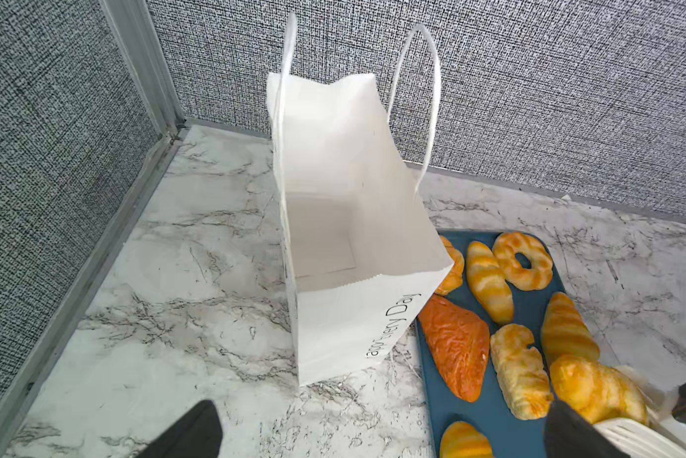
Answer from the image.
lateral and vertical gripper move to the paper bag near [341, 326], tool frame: Left: 2.8 cm and down: 10.4 cm
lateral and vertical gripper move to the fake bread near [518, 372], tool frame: Right: 18.7 cm and down: 26.3 cm
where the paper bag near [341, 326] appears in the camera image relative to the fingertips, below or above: Above
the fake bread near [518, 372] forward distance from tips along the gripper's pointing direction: 24.5 cm
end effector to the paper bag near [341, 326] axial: 15.2 cm
